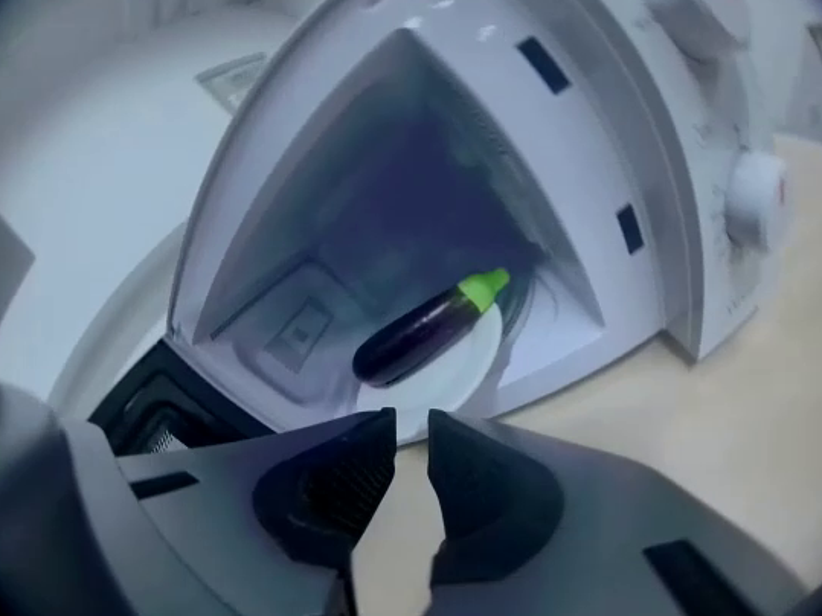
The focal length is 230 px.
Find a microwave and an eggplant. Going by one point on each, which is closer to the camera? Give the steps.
Microwave: at (534, 99), depth ≈ 6.3 cm
Eggplant: at (432, 327), depth ≈ 20.0 cm
Comparison: 6.3 < 20.0
Answer: microwave
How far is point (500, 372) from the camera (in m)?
0.162
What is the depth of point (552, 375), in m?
0.145
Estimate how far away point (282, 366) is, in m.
0.257
